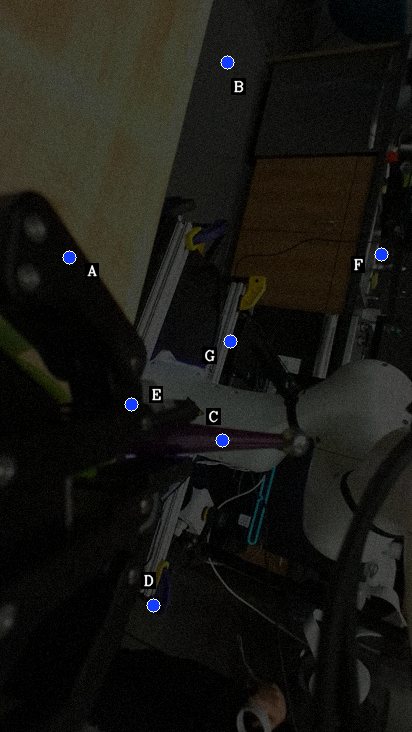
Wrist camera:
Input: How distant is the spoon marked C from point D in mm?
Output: Around 718 millimeters
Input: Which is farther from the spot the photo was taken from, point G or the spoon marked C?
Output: Point G
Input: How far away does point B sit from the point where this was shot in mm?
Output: Around 2282 millimeters
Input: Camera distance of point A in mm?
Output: Around 93 millimeters
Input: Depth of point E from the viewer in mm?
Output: Around 124 millimeters
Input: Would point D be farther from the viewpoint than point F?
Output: No
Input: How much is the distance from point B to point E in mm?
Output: Around 2727 millimeters
